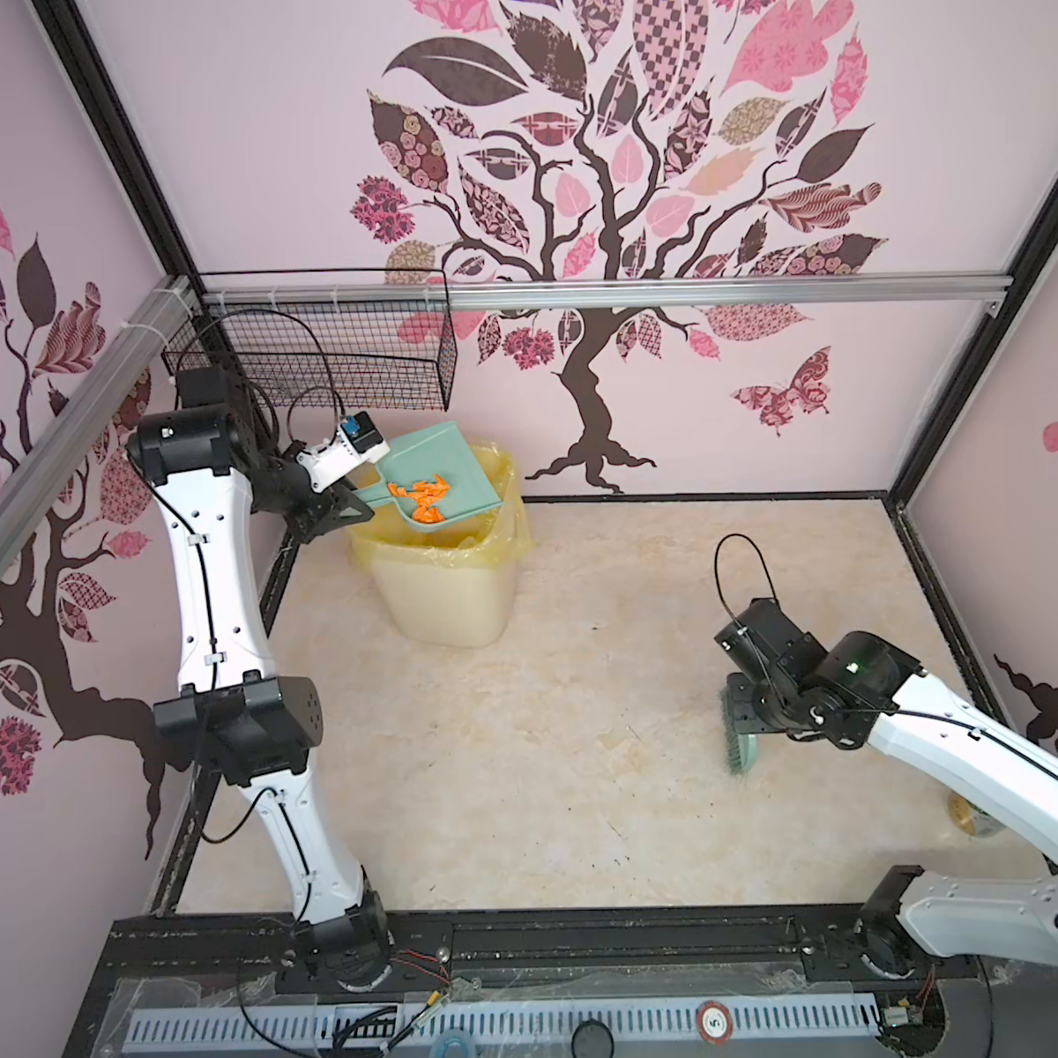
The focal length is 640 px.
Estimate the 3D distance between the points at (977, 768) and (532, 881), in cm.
55.5
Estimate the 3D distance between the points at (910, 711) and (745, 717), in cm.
21.7
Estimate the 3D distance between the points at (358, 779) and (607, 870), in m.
0.365
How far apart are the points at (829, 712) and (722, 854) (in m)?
0.406
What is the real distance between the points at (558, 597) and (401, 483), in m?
0.377
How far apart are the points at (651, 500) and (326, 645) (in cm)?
64.2
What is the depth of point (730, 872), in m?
0.822
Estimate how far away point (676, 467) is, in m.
1.237
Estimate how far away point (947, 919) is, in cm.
59.1
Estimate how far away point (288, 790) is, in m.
0.575
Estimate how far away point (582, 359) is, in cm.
105.8
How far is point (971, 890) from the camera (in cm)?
58.6
